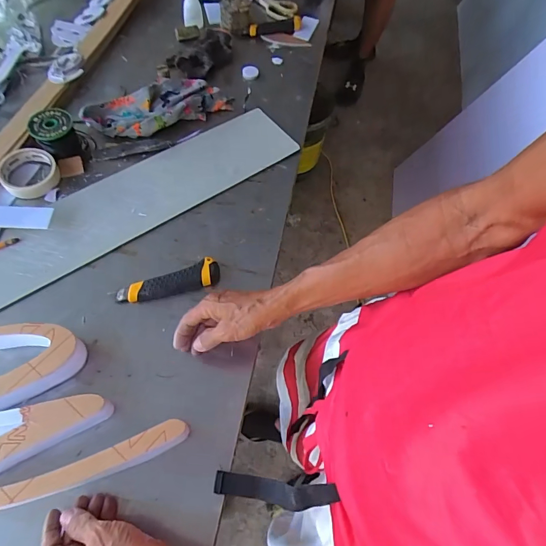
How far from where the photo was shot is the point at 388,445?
0.929 ft

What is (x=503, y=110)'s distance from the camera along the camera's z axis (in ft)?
4.808

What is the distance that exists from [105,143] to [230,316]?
1.470 feet

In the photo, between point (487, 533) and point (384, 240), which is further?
point (384, 240)

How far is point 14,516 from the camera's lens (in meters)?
0.455

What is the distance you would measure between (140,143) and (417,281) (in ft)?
1.807

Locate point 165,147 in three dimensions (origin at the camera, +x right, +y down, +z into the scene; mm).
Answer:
(-198, -229, 716)

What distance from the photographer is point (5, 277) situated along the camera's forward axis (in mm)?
576

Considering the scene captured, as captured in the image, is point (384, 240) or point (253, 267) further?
point (253, 267)

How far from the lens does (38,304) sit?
1.843ft

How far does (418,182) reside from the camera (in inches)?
67.60

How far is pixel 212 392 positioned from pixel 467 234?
0.366 m

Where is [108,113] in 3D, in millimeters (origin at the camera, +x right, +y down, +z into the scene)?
(-306, -297, 729)

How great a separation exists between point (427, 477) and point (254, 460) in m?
1.001

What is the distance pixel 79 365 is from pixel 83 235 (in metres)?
0.211

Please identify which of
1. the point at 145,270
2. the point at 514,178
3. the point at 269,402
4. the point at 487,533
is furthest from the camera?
the point at 269,402

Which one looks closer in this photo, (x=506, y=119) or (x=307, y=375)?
(x=307, y=375)

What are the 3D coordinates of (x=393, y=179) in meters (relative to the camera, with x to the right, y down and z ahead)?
(0.536, -0.416, 1.737)

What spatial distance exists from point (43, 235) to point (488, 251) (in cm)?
61.4

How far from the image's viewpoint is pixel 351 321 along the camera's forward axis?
52.7cm

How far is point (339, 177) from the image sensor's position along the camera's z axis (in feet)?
5.590

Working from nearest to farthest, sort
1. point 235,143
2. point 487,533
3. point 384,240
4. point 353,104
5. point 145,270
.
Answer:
point 487,533 → point 384,240 → point 145,270 → point 235,143 → point 353,104

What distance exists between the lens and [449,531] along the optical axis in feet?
0.821
